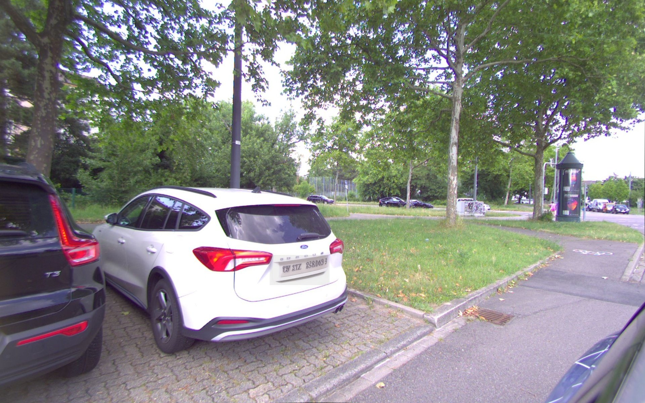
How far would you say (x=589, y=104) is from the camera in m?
13.3

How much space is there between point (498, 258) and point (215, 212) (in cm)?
645

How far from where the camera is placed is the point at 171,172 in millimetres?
21467

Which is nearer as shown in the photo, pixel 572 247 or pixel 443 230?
pixel 572 247

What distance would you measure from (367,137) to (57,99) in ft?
105

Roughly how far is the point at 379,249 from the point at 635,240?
10.5 meters

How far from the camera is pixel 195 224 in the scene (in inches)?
123

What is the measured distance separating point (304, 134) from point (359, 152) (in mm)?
19961

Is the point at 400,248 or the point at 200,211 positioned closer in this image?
the point at 200,211

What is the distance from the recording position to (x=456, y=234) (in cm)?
1093

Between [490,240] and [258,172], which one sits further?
[258,172]

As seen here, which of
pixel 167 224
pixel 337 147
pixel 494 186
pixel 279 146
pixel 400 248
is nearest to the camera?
pixel 167 224

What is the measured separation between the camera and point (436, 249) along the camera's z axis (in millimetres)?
7750

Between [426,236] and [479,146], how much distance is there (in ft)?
43.7

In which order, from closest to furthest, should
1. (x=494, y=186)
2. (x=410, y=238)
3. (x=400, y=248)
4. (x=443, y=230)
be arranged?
(x=400, y=248) < (x=410, y=238) < (x=443, y=230) < (x=494, y=186)

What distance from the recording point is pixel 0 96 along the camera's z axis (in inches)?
711

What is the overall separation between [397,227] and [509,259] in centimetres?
532

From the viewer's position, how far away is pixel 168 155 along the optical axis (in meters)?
22.8

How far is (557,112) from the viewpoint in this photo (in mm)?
19522

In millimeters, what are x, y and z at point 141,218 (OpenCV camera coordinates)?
(-2073, 233, 3907)

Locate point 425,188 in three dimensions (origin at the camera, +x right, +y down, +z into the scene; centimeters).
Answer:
(2065, -166, 6406)

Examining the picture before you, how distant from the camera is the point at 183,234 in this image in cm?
314

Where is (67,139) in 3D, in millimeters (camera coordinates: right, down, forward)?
(-18104, -4032, 24093)
